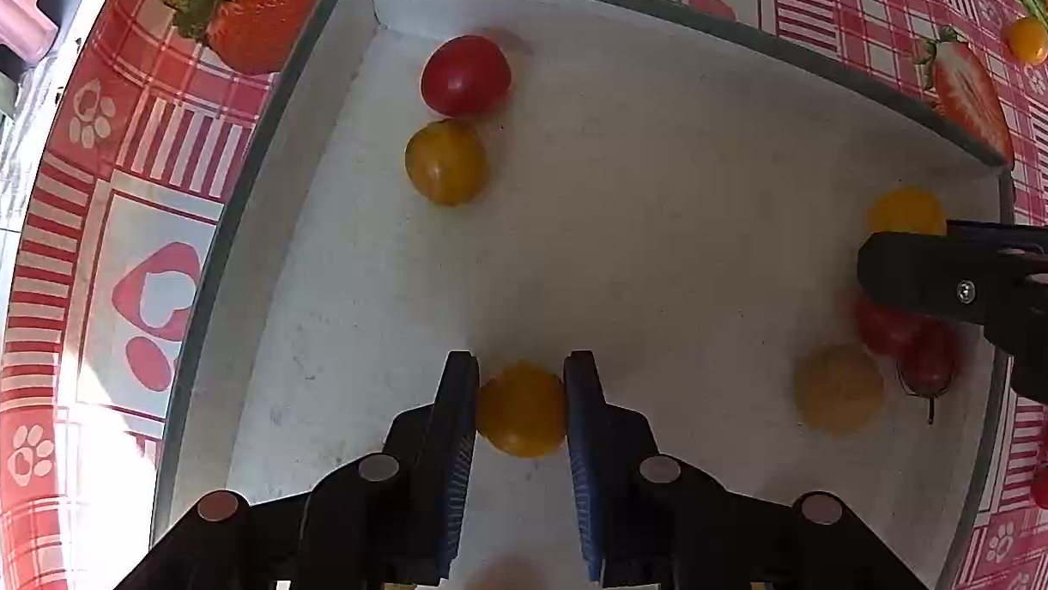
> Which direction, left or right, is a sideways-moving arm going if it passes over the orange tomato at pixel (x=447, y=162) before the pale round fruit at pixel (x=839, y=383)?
right
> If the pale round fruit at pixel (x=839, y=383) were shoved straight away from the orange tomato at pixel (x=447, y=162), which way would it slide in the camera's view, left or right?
right
